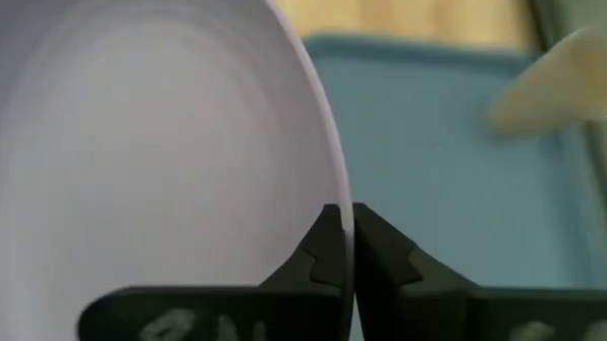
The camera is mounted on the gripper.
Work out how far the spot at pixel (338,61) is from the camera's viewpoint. Depth: 36.3 cm.
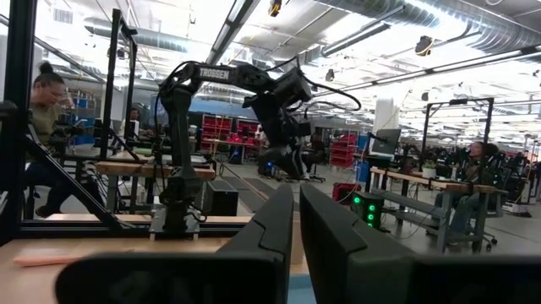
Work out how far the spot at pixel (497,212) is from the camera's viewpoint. Depth: 306.5 cm.
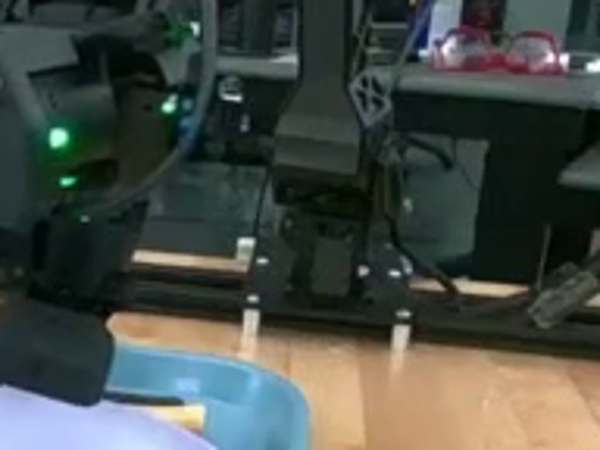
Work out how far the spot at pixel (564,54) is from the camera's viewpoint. Depth: 148.7 cm.
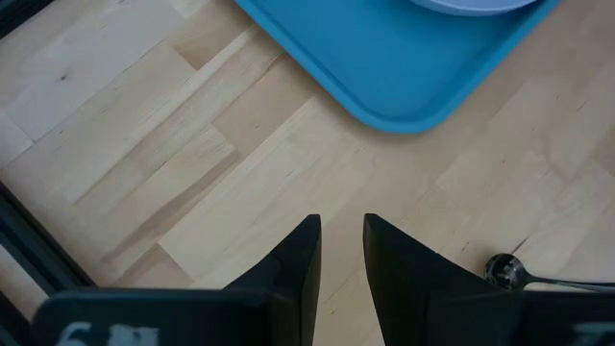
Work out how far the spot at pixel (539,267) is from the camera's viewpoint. Depth: 28.6 cm.
